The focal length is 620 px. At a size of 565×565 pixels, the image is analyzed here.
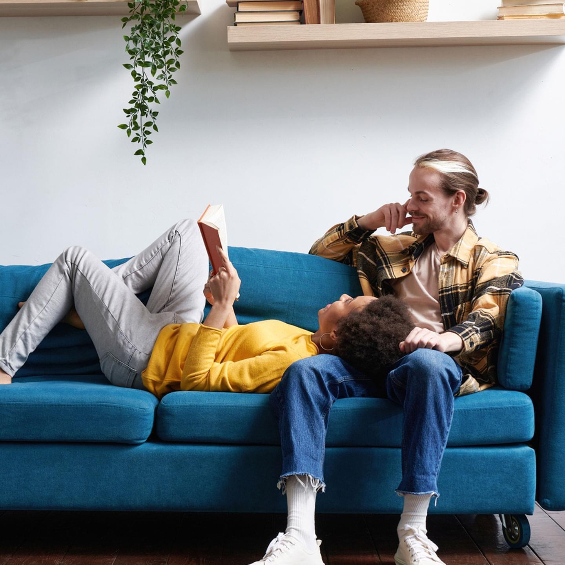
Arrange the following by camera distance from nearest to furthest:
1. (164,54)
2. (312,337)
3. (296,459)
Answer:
(296,459) → (312,337) → (164,54)

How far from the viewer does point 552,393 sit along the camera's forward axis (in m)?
1.66

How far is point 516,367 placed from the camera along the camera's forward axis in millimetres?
1696

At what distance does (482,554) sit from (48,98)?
93.0 inches

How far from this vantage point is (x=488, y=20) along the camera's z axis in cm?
256

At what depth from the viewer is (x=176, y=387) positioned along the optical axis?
5.78 feet

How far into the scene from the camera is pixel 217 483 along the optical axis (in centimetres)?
162

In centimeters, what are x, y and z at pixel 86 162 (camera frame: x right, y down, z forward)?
(-84, -51, 266)

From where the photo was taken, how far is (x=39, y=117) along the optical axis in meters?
2.66

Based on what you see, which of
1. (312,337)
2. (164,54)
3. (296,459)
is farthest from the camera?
(164,54)

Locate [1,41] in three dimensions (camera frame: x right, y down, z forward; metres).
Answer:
(-1.19, -1.03, 2.65)

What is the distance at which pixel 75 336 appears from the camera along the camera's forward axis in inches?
82.8

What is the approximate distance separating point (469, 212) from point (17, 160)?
6.18 feet

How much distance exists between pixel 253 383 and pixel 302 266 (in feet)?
2.19

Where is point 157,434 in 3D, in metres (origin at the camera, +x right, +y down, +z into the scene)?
(-0.33, 0.40, 1.66)

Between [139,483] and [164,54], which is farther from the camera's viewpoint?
[164,54]

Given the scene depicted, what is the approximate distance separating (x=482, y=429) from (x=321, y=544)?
54 centimetres

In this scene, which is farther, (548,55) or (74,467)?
(548,55)

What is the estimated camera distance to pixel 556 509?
167 centimetres

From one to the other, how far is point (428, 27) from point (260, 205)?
3.19ft

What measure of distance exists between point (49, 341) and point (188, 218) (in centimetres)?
65

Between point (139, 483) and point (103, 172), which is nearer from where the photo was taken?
point (139, 483)

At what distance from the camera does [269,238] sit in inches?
106
